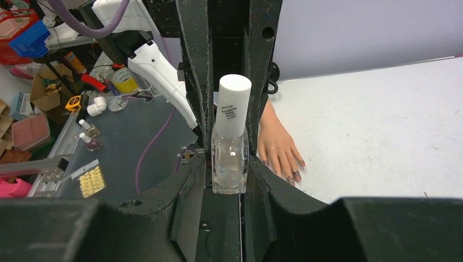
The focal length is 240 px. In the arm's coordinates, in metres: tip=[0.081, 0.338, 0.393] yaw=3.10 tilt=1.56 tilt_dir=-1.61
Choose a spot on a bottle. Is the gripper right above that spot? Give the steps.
Bottle: at (230, 143)
Spot straight below the gripper: (225, 159)
Gap right in the image ≈ 0.008 m
Gap up in the image ≈ -0.005 m (measured parallel to the ground, though from here the point appears above the landing spot)
Image right, in the arm's axes = (cos(yaw), sin(yaw)) = (cos(3.10), sin(3.10)) = (-0.999, 0.042)
Image up, in the arm's axes = (-sin(yaw), cos(yaw)) = (-0.042, -0.999)
Move = gap right * image right + gap up * image up = 0.008 * (-0.999, 0.042) + (-0.005) * (-0.042, -0.999) = (-0.008, 0.005) m
Target = tip + move = (0.081, 0.338) + (-0.008, 0.005) = (0.073, 0.343) m
Length of the move = sqrt((-0.008)^2 + 0.005^2) = 0.009 m
Lined up (within 0.02 m)? 0.009 < 0.02, so yes
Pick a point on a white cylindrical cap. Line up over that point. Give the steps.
White cylindrical cap: at (235, 83)
Spot straight below the gripper: (225, 159)
Gap right in the image ≈ 0.016 m
Gap up in the image ≈ 0.007 m
Image right, in the arm's axes = (cos(yaw), sin(yaw)) = (cos(3.10), sin(3.10)) = (-0.999, 0.042)
Image up, in the arm's axes = (-sin(yaw), cos(yaw)) = (-0.042, -0.999)
Move = gap right * image right + gap up * image up = 0.016 * (-0.999, 0.042) + 0.007 * (-0.042, -0.999) = (-0.016, -0.006) m
Target = tip + move = (0.081, 0.338) + (-0.016, -0.006) = (0.065, 0.332) m
Length of the move = sqrt((-0.016)^2 + (-0.006)^2) = 0.017 m
Lined up to begin with (within 0.02 m)? 0.017 < 0.02, so yes
